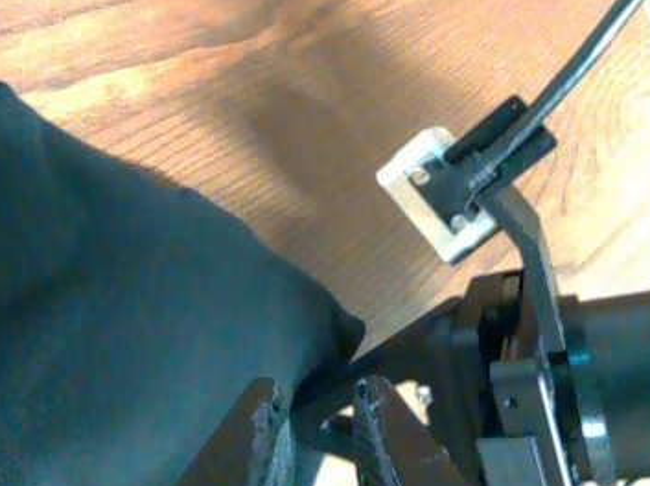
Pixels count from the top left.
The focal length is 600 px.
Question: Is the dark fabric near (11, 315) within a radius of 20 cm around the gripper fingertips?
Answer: Yes

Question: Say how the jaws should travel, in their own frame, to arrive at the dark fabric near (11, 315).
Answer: Left by 9.2 cm; down by 3.8 cm; forward by 7.3 cm

